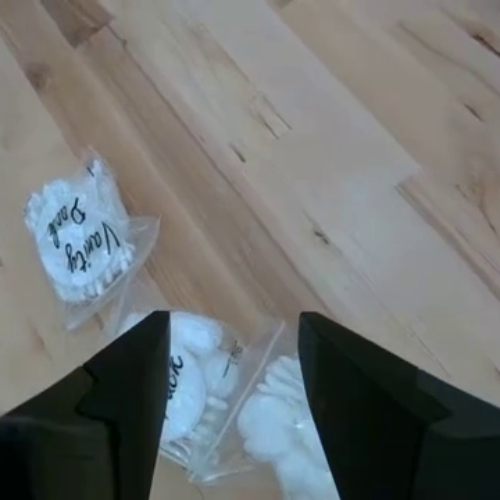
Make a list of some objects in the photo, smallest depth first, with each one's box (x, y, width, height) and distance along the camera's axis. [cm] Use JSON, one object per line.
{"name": "clear plastic bag", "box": [110, 283, 175, 202], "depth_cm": 24.7}
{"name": "clear plastic bag", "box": [25, 151, 135, 178], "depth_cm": 28.0}

